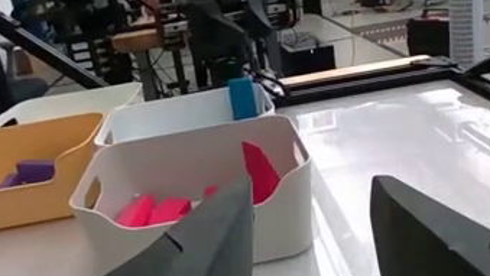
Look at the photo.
How far do I shift left or right to line up with the pink block at (x=140, y=207)? (Unit: metres) -> 0.130 m left, more or less.
How far forward along the tool axis does the pink block at (x=140, y=207) sit relative to the gripper's fingertips? (Unit: metres) -> 0.304 m ahead.
